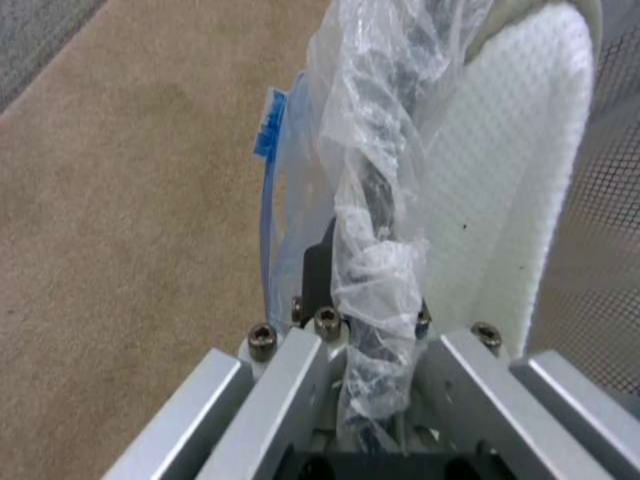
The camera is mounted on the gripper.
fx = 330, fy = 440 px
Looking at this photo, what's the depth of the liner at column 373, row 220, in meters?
0.100 meters.
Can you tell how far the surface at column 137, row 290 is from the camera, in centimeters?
41.9 centimeters.
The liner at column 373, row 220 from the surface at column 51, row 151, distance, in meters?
0.550 meters.
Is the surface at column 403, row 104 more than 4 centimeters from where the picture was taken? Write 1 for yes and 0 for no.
1
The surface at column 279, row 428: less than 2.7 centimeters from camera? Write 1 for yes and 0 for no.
0
